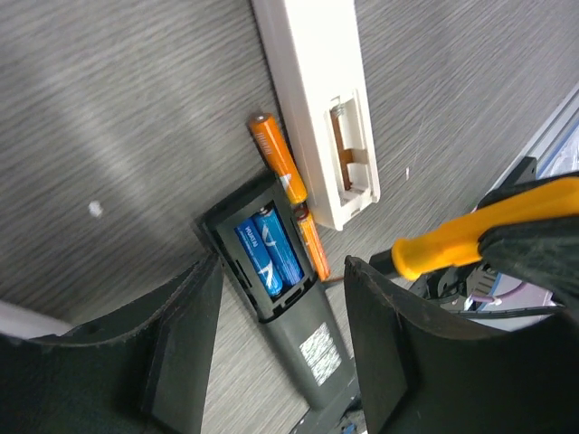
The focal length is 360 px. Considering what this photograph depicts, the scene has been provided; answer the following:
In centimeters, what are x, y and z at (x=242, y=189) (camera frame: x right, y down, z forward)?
(-2.1, -1.3, 15.4)

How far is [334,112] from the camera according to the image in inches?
6.00

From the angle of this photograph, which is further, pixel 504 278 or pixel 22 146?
pixel 504 278

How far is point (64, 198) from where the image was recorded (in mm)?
111

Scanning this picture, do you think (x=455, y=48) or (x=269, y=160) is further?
(x=455, y=48)

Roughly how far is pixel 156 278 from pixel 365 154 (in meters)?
0.107

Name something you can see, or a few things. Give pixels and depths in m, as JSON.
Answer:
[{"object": "orange battery", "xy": [277, 165], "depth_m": 0.155}]

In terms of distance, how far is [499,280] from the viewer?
398 millimetres

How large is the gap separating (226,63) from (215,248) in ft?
0.237

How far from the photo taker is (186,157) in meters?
0.133

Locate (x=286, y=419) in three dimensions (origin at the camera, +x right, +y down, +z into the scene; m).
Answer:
(-0.003, 0.126, 0.221)

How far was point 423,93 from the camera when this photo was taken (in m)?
0.222

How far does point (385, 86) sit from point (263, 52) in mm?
84

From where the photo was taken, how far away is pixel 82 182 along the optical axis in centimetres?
11.3

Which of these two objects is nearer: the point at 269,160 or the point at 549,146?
the point at 269,160

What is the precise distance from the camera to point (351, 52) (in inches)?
5.68

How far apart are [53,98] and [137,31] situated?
33 mm

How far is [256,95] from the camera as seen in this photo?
5.72 inches
